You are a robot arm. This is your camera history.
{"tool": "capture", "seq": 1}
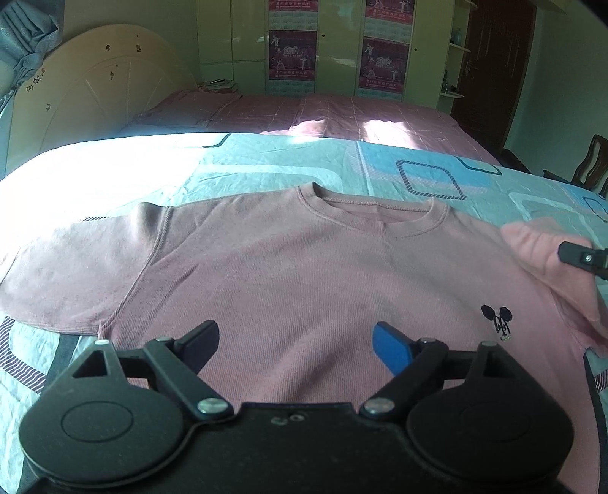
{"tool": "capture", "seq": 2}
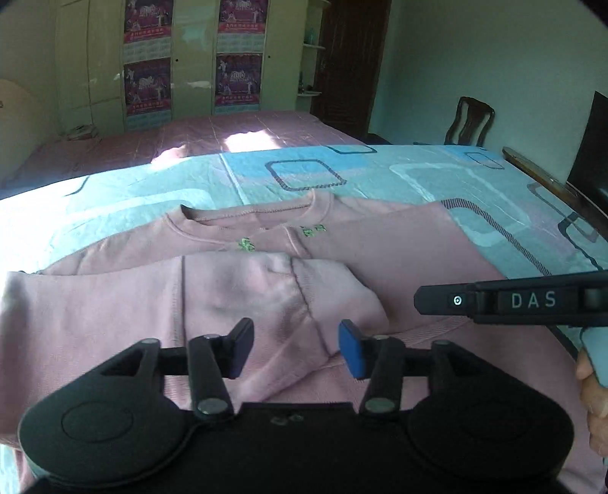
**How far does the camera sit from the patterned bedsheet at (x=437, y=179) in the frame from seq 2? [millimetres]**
446

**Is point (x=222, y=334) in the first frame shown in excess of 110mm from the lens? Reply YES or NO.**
YES.

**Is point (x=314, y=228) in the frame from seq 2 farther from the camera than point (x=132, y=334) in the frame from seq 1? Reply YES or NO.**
YES.

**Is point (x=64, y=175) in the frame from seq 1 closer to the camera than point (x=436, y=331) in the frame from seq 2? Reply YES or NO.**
NO.

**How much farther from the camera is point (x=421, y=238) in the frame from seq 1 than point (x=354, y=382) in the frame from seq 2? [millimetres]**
144

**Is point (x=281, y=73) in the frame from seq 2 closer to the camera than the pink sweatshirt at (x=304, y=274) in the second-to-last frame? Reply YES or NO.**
NO.

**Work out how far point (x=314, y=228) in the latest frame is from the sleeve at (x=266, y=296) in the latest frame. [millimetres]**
108

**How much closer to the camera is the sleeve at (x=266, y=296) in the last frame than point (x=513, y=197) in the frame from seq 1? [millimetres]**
199

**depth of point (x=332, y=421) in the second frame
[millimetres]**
56

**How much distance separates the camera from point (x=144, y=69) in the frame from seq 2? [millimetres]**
1563

